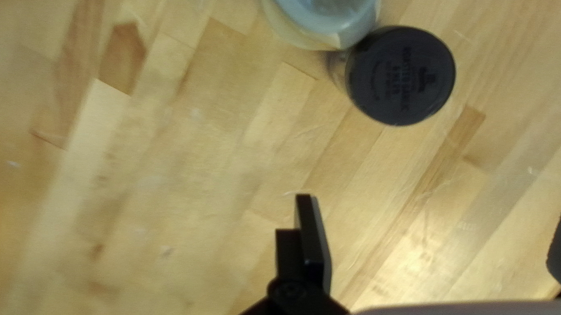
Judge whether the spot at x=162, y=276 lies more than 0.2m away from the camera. yes
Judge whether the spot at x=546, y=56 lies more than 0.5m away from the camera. no
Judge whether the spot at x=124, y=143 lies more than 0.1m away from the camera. yes
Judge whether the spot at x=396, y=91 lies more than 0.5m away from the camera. no
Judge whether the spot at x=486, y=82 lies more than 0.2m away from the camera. yes
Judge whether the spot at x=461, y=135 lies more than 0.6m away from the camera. no
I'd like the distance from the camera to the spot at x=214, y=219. 0.323m
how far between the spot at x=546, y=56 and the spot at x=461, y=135 0.071m
